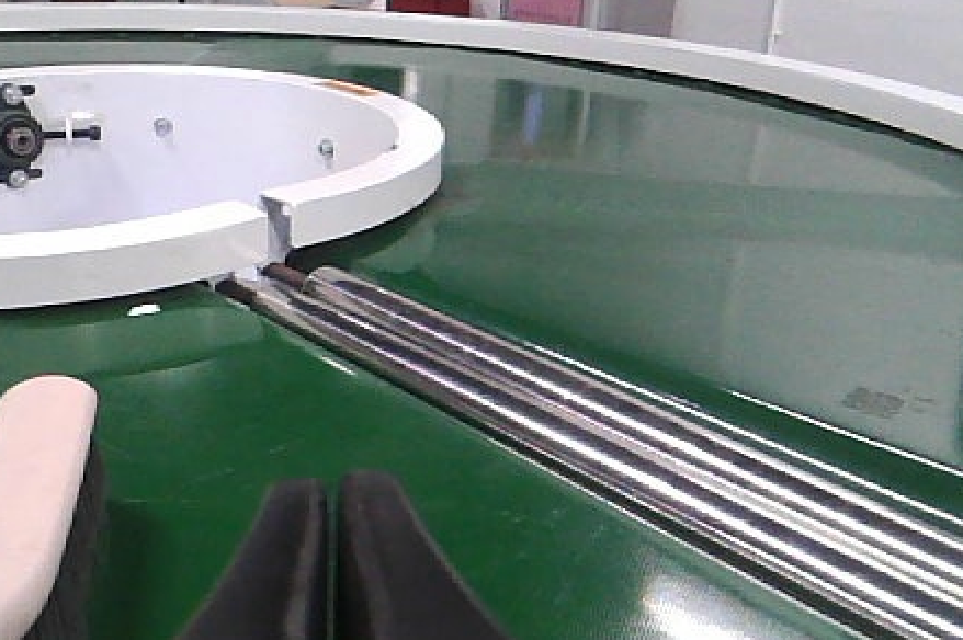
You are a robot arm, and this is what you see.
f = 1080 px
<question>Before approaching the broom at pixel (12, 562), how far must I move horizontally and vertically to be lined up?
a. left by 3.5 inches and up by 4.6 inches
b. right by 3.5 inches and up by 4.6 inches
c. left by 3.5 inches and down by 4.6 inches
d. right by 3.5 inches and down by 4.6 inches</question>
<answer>c</answer>
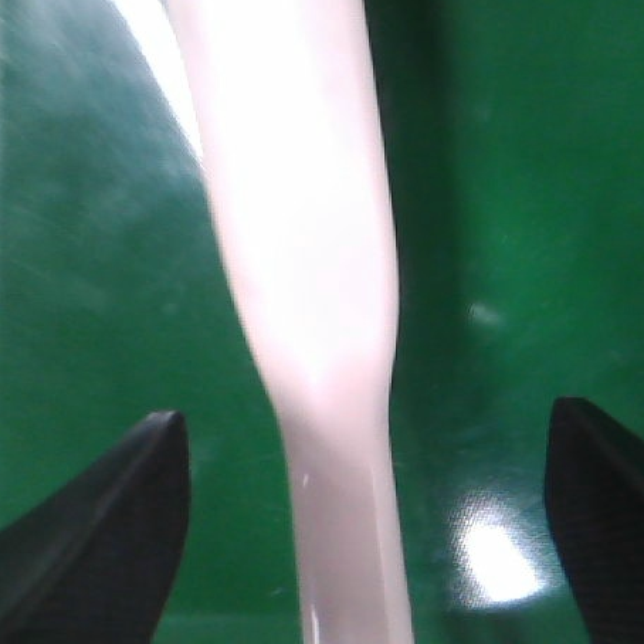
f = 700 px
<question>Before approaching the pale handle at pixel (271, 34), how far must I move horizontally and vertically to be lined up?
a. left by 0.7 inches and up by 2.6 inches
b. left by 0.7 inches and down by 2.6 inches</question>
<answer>a</answer>
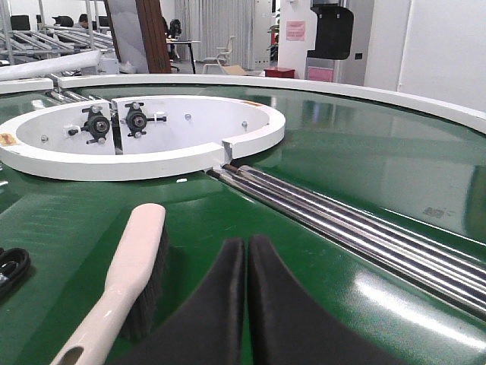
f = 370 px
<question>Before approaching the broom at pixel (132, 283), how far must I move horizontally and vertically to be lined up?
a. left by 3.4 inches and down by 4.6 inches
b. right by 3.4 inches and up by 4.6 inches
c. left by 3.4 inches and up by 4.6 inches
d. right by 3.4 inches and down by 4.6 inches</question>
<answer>a</answer>
